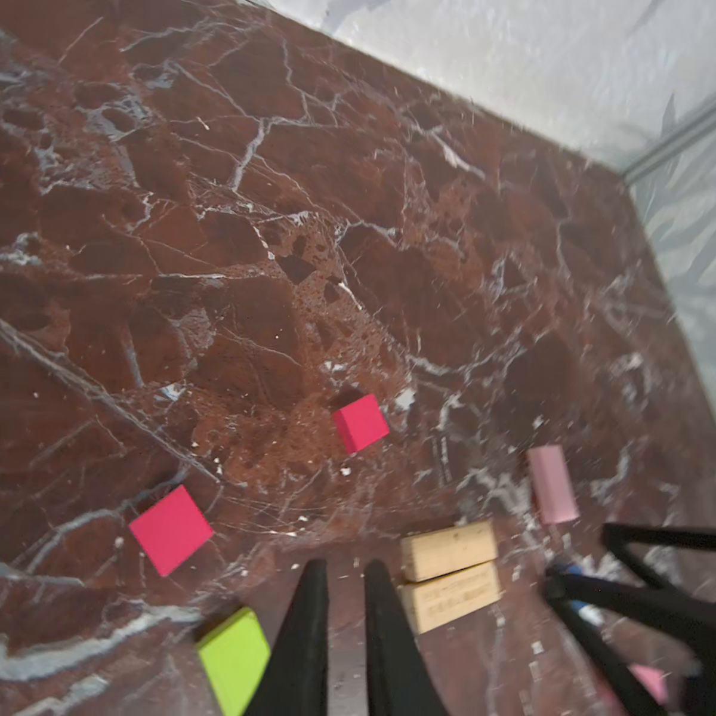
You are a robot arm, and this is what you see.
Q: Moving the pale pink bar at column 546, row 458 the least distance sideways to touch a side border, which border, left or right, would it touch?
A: Right.
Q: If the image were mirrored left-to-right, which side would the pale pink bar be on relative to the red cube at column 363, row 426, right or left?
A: Left.
